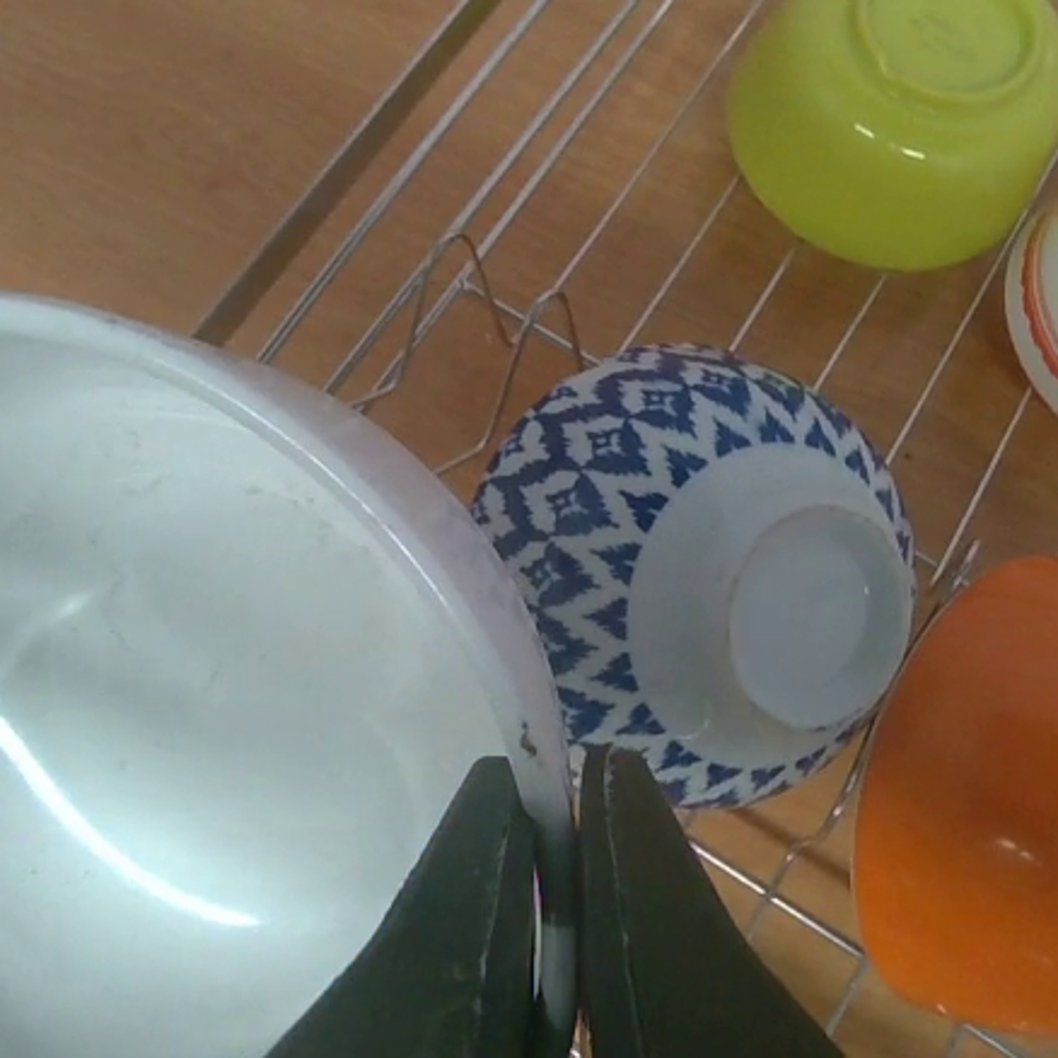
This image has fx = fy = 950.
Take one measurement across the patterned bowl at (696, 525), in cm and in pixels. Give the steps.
Actual size ≈ 10.5 cm
Opposite edges: (624, 353), (799, 779)
Apparent size = √((799 - 624)² + (779 - 353)²) = 461 px
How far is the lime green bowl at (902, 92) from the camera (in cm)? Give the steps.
Actual size ≈ 9.9 cm
Opposite edges: (763, 30), (1041, 169)
Apparent size = √((1041 - 763)² + (169 - 30)²) = 311 px
Distance = focal length · actual size / apparent size = 950 · 9.9 / 311 = 30.2 cm
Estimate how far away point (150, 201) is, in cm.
34.7
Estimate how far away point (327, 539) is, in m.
0.12
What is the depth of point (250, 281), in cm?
33.5
